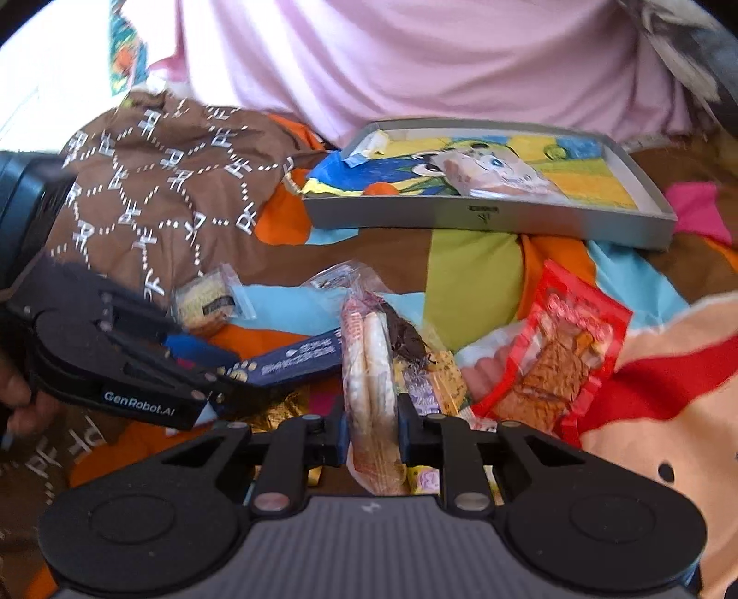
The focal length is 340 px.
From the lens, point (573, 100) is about 14.5 inches away.
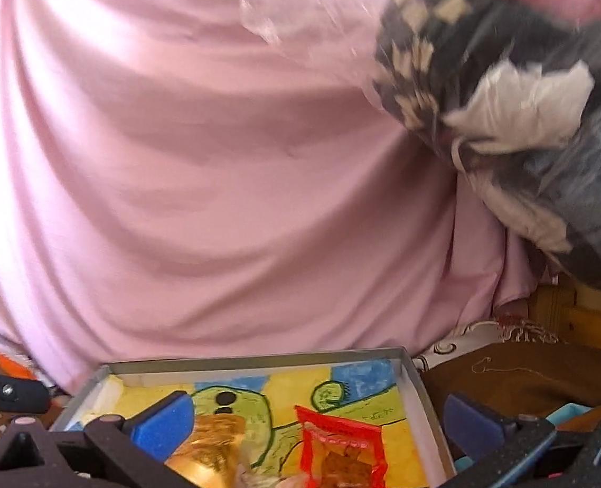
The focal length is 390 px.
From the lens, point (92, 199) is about 17.5 inches away.
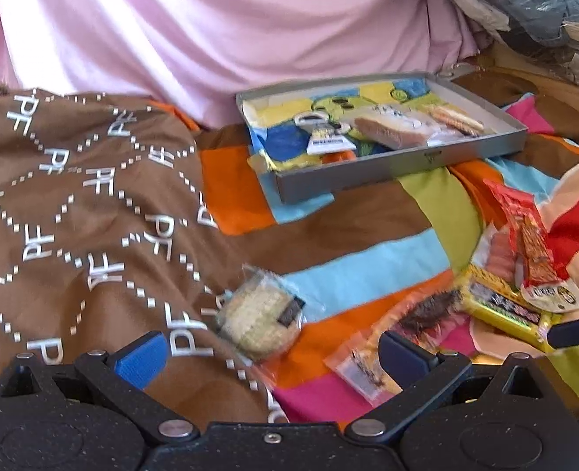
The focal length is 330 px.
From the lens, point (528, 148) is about 14.0 inches away.
